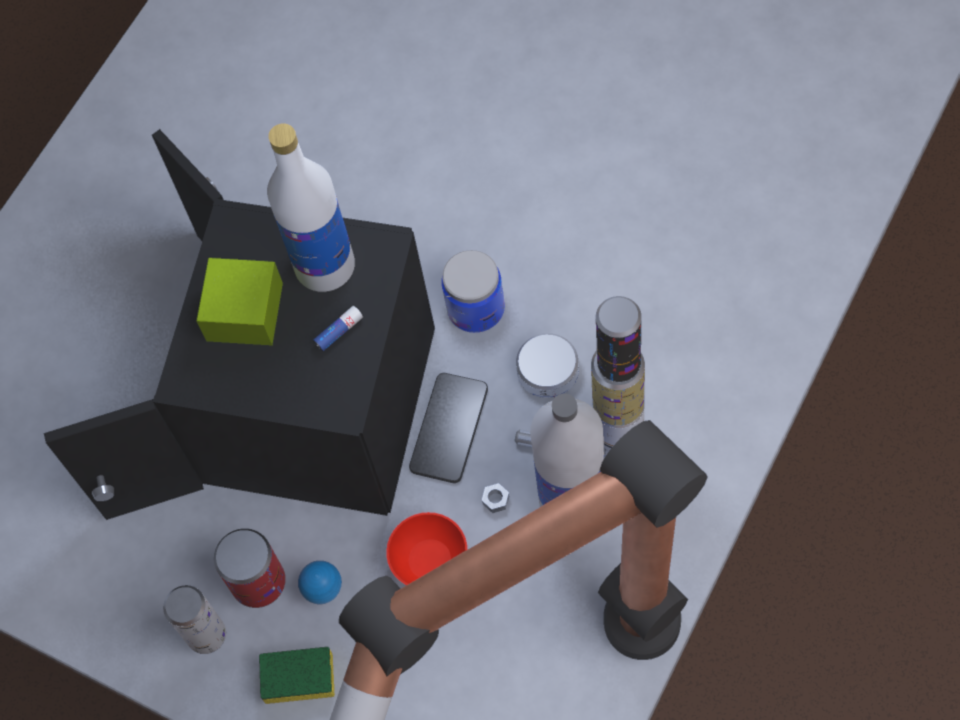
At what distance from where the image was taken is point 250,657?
7.508 ft

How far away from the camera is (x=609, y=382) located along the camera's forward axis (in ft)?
7.044

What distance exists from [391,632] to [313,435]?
342mm

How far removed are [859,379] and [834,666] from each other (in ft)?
1.753

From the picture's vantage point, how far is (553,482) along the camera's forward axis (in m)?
2.184

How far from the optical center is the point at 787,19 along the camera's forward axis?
8.665 ft

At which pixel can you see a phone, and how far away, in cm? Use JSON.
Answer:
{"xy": [448, 428], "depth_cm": 239.4}

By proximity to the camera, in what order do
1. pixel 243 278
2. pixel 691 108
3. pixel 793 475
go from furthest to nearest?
pixel 793 475, pixel 691 108, pixel 243 278

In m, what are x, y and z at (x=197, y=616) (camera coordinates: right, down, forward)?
(-0.348, 0.316, 2.178)

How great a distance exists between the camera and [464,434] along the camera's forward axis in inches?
94.04

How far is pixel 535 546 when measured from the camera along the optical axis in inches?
71.93

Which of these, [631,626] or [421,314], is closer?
[631,626]

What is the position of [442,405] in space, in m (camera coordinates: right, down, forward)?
(-0.051, 0.062, 2.409)

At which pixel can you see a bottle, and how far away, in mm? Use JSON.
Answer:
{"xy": [308, 215], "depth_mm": 2023}

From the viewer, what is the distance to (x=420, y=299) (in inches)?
91.76

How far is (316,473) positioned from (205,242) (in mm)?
325

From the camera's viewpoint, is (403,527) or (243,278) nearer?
(243,278)

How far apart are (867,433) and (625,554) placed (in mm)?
1279

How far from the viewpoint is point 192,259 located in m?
2.544
